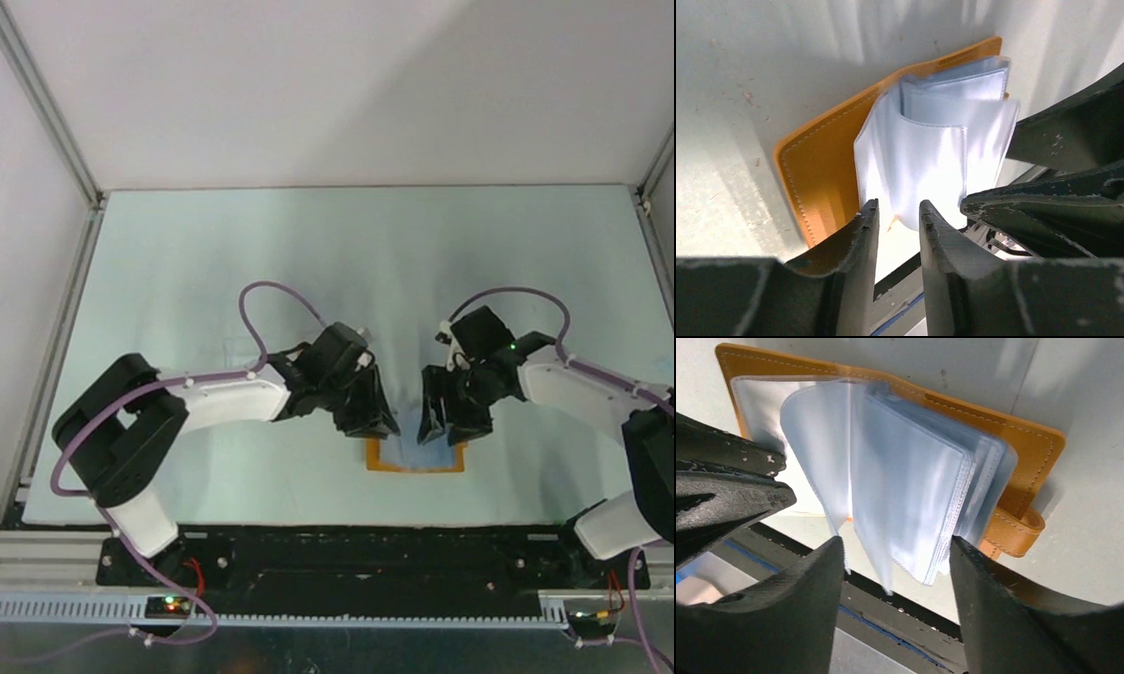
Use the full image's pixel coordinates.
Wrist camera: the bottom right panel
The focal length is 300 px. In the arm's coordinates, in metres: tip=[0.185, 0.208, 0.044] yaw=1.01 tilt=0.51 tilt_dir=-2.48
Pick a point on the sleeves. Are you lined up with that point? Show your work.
Sleeves: pixel (906, 478)
Spot straight below the gripper: (901, 535)
Gap right in the picture ≈ 0.002 m
Gap up in the picture ≈ 0.034 m
Picture right, in the arm's axes = (cos(yaw), sin(yaw)) = (cos(1.01), sin(1.01)) = (0.532, 0.847)
Picture up, in the arm's axes = (-sin(yaw), cos(yaw)) = (-0.847, 0.532)
Move = gap right × picture right + gap up × picture up = 0.002 × (0.532, 0.847) + 0.034 × (-0.847, 0.532) = (-0.028, 0.020) m
Goal = tip + move = (0.185, 0.208) + (-0.028, 0.020) = (0.157, 0.228) m
Length of the move = √((-0.028)² + 0.020²) = 0.034 m
Lined up (within 0.02 m)? 0.034 ≥ 0.02, so no
